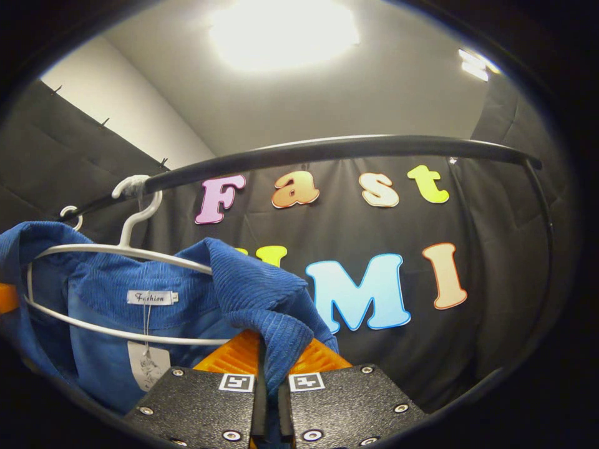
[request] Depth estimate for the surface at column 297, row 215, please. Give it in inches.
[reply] 32.2 inches
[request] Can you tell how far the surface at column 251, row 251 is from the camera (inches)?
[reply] 29.6 inches
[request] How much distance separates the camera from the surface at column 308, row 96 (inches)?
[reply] 60.0 inches
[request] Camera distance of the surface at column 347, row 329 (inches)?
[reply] 21.3 inches
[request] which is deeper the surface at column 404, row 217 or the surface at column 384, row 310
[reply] the surface at column 404, row 217
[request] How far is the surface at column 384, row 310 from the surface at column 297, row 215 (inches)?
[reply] 20.7 inches
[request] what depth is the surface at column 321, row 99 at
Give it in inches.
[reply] 61.6 inches
